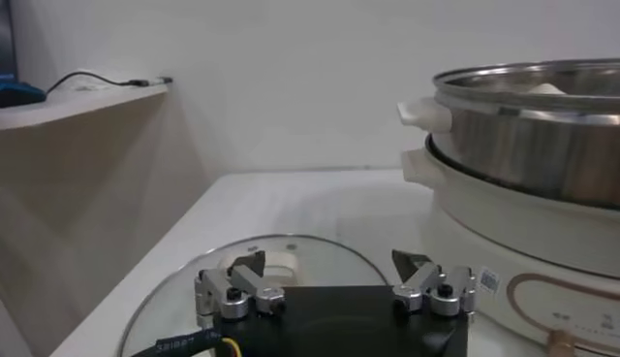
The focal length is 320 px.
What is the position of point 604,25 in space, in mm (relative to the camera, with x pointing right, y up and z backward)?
(515, 275, -560)

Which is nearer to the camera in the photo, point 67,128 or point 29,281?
point 67,128

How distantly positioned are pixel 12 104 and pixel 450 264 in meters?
0.607

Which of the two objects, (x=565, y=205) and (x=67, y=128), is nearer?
(x=565, y=205)

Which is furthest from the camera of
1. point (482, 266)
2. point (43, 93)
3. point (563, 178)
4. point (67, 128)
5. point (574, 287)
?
point (67, 128)

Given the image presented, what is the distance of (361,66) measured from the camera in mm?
634

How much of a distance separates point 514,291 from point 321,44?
53.2 centimetres

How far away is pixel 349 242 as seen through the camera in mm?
457

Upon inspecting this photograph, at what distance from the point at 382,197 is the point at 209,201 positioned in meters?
0.325

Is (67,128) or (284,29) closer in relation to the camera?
(284,29)

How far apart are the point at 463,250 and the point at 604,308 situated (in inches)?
4.21

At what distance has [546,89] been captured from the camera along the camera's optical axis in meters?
0.372

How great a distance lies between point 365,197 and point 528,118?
36.7 cm

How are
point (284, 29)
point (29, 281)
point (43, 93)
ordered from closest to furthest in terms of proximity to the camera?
1. point (43, 93)
2. point (284, 29)
3. point (29, 281)

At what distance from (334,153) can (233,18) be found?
0.339 metres

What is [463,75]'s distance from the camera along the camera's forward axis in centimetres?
39.4

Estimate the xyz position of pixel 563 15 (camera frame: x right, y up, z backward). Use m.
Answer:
(0.445, 0.295, -0.561)

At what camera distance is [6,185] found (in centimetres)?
81.2

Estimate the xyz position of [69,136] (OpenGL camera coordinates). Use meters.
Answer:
(-0.577, 0.107, -0.745)

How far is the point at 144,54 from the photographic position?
0.664 meters

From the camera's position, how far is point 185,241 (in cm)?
48.9

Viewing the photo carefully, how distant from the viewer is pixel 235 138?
71.4cm

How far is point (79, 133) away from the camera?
2.427 feet
